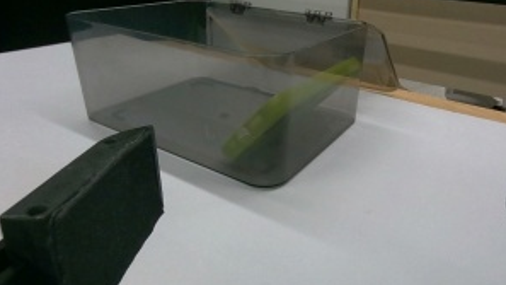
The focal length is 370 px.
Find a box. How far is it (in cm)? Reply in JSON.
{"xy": [232, 74], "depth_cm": 23.8}
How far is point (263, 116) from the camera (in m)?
0.240
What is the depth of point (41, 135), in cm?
32.0
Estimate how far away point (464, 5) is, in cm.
129.2
